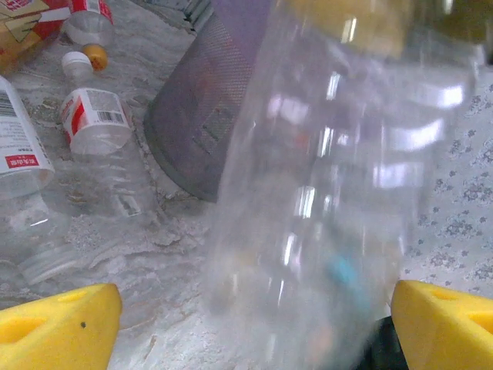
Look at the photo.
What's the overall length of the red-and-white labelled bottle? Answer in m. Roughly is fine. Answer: roughly 0.21 meters
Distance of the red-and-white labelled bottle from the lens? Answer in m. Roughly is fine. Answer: roughly 0.32 meters
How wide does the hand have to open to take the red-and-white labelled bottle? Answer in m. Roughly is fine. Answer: roughly 0.07 meters
